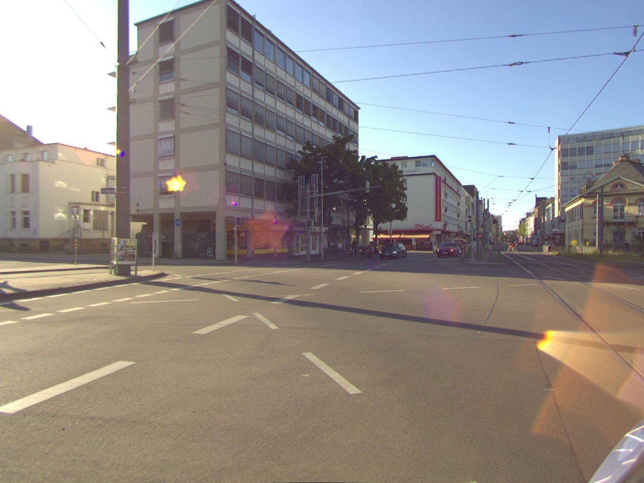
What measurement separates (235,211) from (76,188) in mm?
24940

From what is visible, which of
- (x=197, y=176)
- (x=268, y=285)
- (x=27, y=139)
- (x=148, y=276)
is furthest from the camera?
(x=27, y=139)

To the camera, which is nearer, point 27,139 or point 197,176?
point 197,176

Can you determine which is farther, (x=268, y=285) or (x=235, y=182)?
(x=235, y=182)

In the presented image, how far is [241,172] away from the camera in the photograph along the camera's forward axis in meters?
31.9

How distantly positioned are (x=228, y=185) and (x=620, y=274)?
24644 millimetres

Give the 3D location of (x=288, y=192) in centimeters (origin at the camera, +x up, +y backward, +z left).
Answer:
(433, -3693, 311)

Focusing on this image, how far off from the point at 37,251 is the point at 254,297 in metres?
41.2

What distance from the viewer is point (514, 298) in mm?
10180

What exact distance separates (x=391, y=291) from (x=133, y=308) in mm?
6569

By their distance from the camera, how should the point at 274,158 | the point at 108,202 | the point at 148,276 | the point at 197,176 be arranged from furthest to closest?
the point at 108,202 > the point at 274,158 > the point at 197,176 > the point at 148,276

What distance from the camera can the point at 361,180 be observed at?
1444 inches

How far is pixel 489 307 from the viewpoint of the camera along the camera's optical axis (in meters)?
8.67

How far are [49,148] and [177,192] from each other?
22014mm

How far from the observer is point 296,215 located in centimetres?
4038

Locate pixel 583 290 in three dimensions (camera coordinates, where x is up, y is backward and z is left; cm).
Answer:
(-141, -1211, -786)

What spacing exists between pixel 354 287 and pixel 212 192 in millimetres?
21371

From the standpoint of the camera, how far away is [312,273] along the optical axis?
17.4 meters

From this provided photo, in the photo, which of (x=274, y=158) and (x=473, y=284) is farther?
(x=274, y=158)

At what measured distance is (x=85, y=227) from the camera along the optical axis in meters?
44.1

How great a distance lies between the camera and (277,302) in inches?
358

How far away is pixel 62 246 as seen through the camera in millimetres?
42459

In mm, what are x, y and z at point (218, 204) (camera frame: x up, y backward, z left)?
(2739, -30406, 7942)
